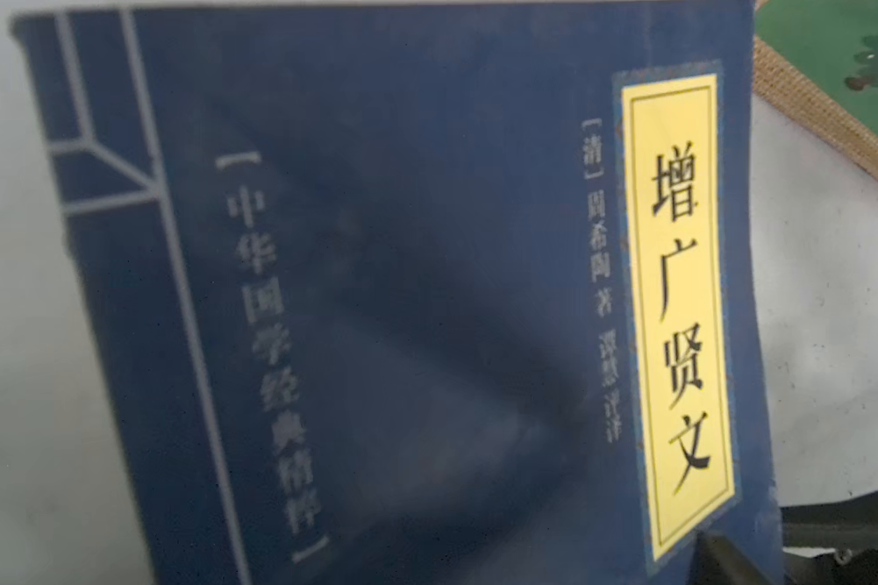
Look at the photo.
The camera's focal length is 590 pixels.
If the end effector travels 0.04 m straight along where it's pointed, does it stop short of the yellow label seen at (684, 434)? no
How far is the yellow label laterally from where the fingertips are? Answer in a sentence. Measured left/right from the fingertips, the yellow label sits 0.049 m to the right.
